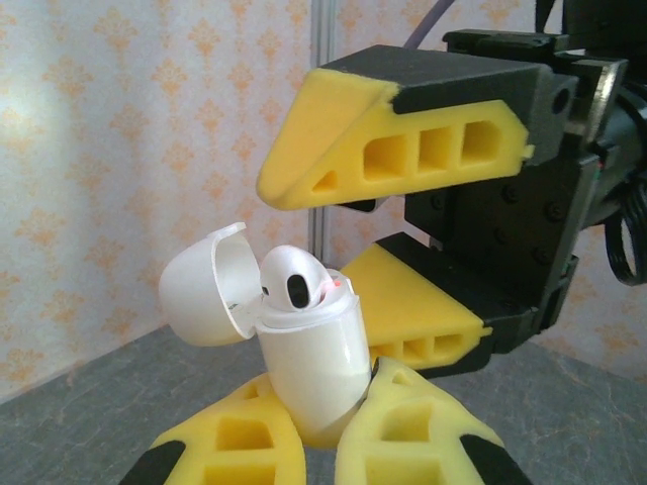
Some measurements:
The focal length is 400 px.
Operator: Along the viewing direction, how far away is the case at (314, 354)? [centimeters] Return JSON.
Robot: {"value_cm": 6.9}
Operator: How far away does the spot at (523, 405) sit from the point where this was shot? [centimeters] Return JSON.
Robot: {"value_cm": 55.1}
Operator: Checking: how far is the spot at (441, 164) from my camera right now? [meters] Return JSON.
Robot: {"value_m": 0.093}
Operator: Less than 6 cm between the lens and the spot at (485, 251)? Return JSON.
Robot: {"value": false}
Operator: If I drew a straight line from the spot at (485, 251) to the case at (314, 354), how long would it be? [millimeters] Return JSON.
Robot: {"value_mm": 100}
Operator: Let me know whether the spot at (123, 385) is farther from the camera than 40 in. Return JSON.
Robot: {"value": false}
